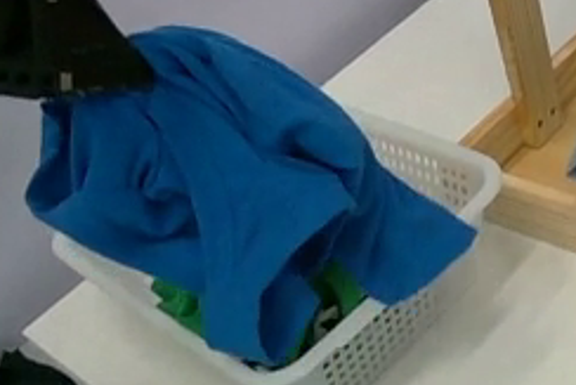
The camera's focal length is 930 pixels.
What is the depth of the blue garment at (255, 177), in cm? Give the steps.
True size ≈ 15.4 cm
Edge pixels: (177, 284), (320, 90)
Size in pixels = √((320 - 177)² + (284 - 90)²) = 241 px
Depth = focal length · true size / size in pixels = 930 · 15.4 / 241 = 59.4 cm
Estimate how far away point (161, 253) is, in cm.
58.2
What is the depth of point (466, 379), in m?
0.718
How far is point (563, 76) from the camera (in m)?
0.898
